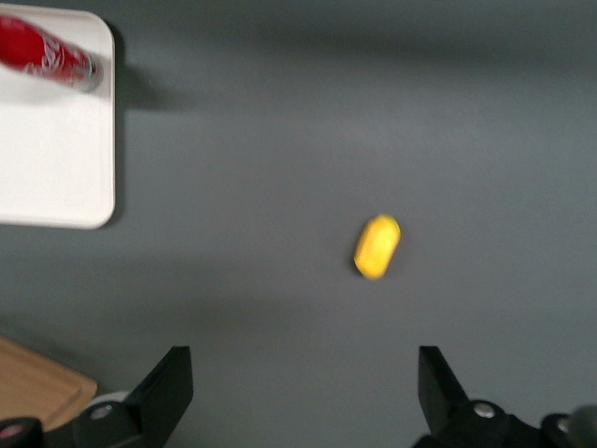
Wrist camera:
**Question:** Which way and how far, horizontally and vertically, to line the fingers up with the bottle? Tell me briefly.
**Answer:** Jog 27.6 cm to the left and 19.0 cm up.

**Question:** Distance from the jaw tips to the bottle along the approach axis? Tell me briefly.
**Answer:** Close to 24.1 cm.

